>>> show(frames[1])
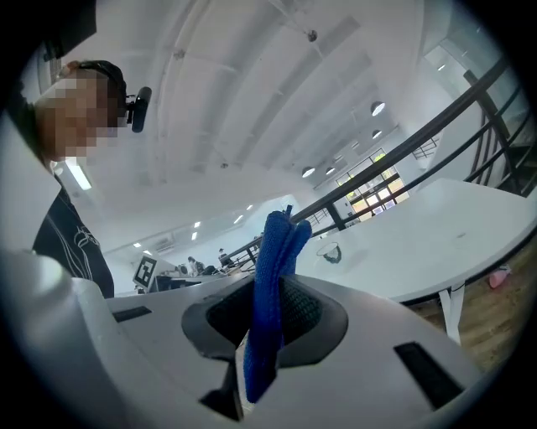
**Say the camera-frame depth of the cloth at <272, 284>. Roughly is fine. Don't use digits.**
Nine centimetres.

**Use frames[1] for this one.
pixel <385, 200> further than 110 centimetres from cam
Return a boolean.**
False

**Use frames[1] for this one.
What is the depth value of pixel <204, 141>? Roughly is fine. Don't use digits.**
Two hundred eighty-eight centimetres.

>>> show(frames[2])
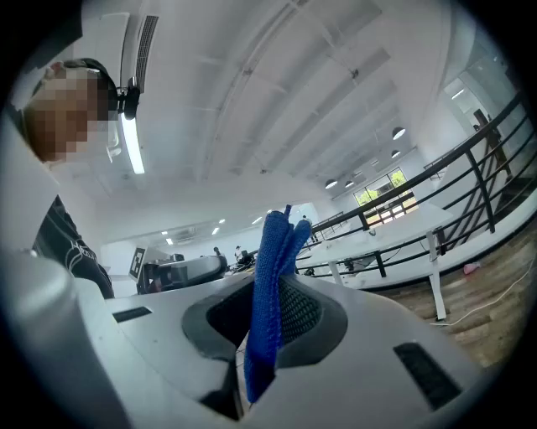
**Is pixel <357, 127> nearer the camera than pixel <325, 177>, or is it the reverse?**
Pixel <357, 127>.

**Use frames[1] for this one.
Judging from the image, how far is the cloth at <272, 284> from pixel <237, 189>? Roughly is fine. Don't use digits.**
Four hundred fifty-nine centimetres.

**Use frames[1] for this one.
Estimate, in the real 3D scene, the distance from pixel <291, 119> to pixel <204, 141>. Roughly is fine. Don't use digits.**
Two hundred eighty-eight centimetres.

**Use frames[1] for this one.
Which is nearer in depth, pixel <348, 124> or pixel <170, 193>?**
Pixel <170, 193>.

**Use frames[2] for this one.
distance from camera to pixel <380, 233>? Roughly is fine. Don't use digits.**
Eighty-nine centimetres.

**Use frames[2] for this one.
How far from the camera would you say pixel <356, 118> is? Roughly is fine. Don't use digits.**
Three hundred forty-eight centimetres.

